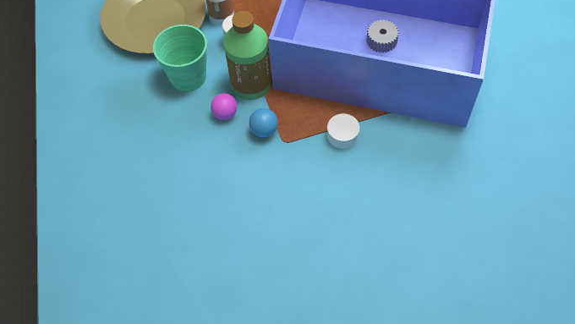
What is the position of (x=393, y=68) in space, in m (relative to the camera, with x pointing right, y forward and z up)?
(0.147, 0.926, 0.129)

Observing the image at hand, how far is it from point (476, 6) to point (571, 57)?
0.17 meters

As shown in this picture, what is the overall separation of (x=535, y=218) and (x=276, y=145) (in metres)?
0.38

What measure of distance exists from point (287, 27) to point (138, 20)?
0.27m

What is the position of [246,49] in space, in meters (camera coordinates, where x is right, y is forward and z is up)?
(-0.058, 0.941, 0.158)

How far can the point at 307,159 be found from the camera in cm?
98.3

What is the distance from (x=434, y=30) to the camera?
1.09m

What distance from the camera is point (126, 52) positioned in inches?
43.07

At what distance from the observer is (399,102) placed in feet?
3.25

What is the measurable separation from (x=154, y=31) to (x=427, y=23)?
45.1 centimetres

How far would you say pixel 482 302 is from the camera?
34.20 inches

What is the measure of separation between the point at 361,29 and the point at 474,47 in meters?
0.18

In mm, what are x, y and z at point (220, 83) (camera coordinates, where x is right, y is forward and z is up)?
(-106, 1057, 124)

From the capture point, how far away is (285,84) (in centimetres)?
102.5

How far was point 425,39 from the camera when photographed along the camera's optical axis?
1081 mm

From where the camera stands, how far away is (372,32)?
1.06 meters

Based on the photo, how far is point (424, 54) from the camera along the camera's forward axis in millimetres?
1066
